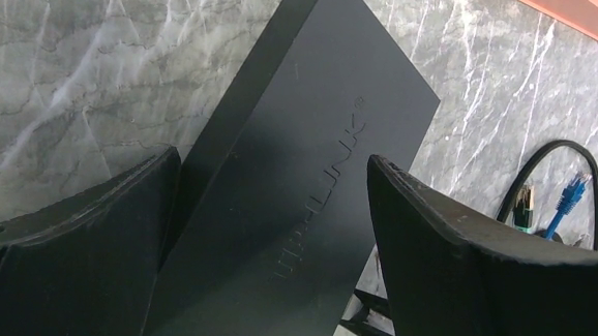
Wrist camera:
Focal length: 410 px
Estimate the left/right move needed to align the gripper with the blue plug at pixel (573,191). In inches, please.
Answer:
right by 10.5
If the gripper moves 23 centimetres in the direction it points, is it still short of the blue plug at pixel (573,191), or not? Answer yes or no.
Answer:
no
